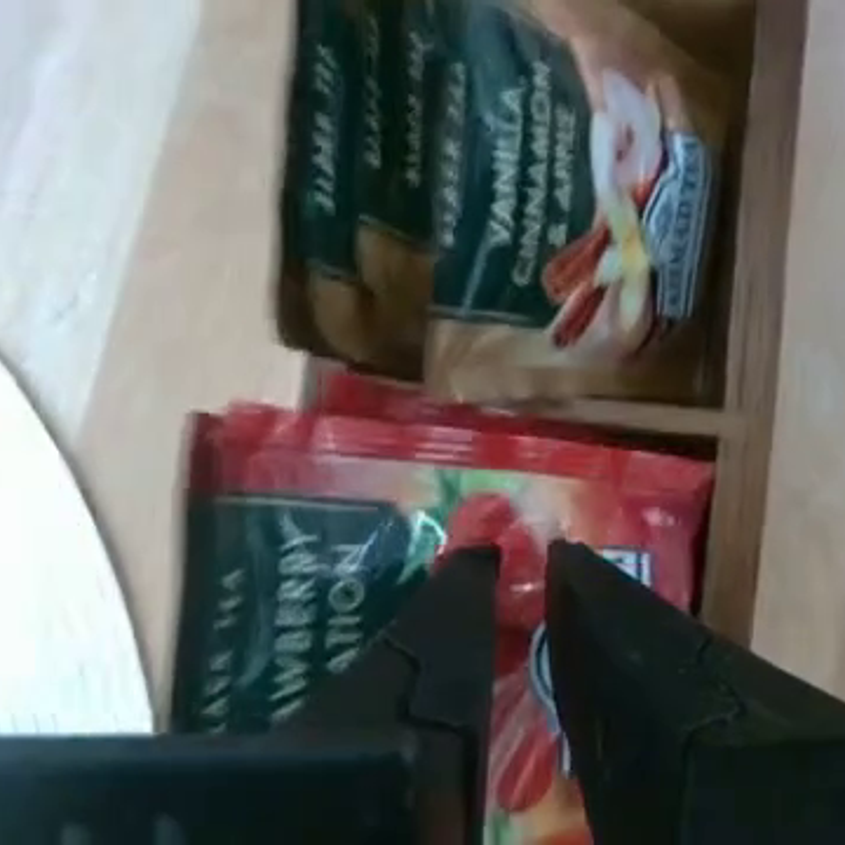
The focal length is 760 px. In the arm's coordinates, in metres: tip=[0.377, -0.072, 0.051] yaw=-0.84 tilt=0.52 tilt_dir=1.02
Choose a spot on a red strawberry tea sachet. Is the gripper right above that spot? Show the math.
Red strawberry tea sachet: at (332, 503)
Spot straight below the gripper: (532, 555)
Offset right in the picture: about -0.022 m
Offset up in the picture: about 0.008 m
Picture right, in the arm's axes = (cos(yaw), sin(yaw)) = (cos(-0.84), sin(-0.84)) = (0.667, -0.745)
Picture up, in the arm's axes = (-sin(yaw), cos(yaw)) = (0.745, 0.667)
Move = offset right * picture right + offset up * picture up = -0.022 * (0.667, -0.745) + 0.008 * (0.745, 0.667) = (-0.009, 0.022) m
Target = tip + move = (0.377, -0.072) + (-0.009, 0.022) = (0.368, -0.050) m
Distance to move = sqrt((-0.009)^2 + 0.022^2) = 0.024 m
Lined up (within 0.02 m)? 0.024 >= 0.02, so no
